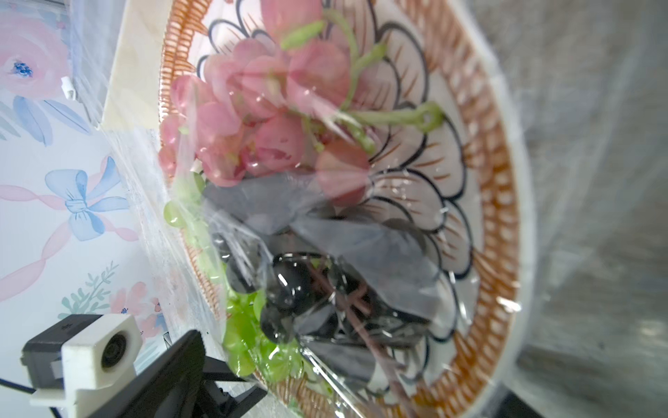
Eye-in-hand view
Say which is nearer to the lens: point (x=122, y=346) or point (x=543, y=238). point (x=543, y=238)
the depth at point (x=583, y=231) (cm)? around 6.8 cm
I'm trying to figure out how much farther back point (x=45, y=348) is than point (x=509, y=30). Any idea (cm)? around 6.4 cm
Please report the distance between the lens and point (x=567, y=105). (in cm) around 6.4 cm
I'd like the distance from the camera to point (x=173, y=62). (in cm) around 13.3 cm
